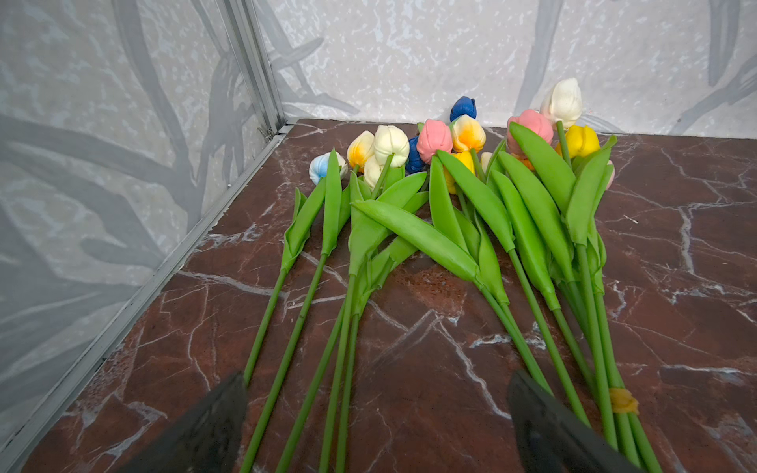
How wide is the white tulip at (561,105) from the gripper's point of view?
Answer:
about 3.4 cm
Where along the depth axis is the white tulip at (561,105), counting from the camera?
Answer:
about 24.3 cm
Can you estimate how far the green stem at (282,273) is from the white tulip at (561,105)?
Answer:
about 28.3 cm
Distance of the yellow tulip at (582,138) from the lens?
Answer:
about 23.8 cm
